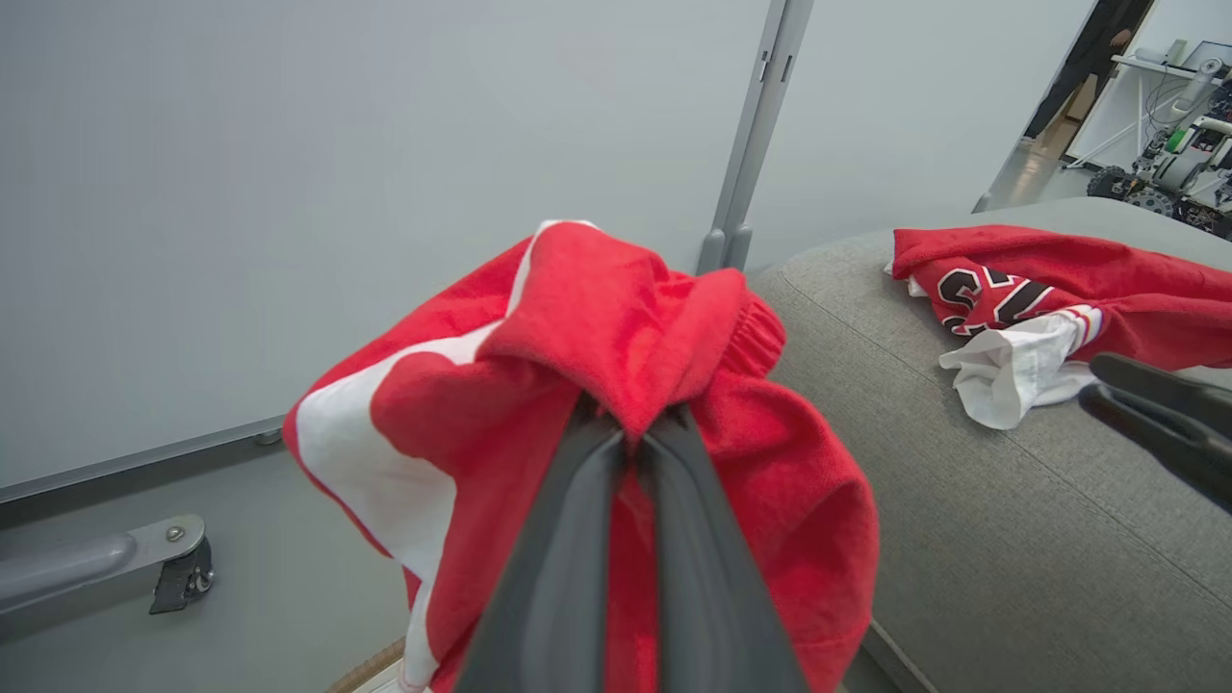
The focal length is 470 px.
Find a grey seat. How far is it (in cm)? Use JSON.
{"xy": [1054, 574], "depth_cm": 29.9}
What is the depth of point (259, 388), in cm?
51.3
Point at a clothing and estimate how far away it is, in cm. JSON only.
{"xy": [1054, 296], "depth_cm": 32.2}
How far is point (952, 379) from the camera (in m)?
0.366
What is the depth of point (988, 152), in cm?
113.3
